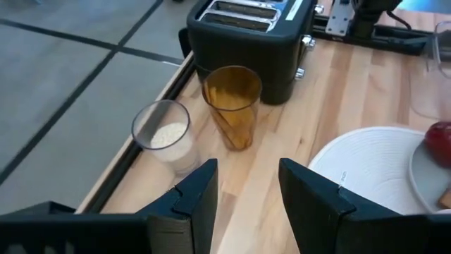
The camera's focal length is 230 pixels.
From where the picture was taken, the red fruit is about 380 mm away.
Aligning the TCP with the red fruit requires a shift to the right.
